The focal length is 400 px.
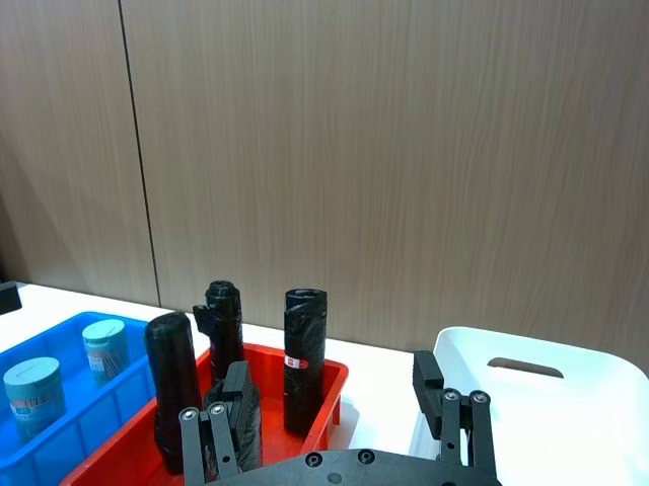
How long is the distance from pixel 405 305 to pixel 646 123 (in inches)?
14.44

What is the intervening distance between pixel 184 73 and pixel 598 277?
0.646 metres

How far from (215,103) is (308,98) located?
0.149 meters

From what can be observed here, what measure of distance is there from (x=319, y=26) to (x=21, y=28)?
517 millimetres

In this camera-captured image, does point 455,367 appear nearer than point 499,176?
Yes

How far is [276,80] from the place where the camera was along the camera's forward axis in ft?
1.840

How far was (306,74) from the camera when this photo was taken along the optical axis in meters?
0.546

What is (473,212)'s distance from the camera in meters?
0.531

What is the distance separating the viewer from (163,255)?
0.715 metres

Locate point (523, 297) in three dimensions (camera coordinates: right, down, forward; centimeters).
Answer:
(27.5, 7.3, 54.4)

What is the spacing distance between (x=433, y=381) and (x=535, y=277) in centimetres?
45.8

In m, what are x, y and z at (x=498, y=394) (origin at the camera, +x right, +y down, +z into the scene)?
(0.206, 0.177, 0.466)

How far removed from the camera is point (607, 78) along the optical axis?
44.4cm

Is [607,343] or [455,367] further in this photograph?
[607,343]

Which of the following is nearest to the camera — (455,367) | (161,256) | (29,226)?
(455,367)

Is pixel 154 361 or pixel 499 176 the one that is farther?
pixel 499 176

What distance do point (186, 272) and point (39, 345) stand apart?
0.813 feet

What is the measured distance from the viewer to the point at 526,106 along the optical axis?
0.476 m

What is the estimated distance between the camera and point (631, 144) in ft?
1.493

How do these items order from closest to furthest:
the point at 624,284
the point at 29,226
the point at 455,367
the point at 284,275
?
1. the point at 455,367
2. the point at 624,284
3. the point at 284,275
4. the point at 29,226

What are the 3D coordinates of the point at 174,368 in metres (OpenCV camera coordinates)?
(-0.136, 0.115, 0.366)

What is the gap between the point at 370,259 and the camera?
1.959ft

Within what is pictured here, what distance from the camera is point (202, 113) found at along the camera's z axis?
2.003 ft
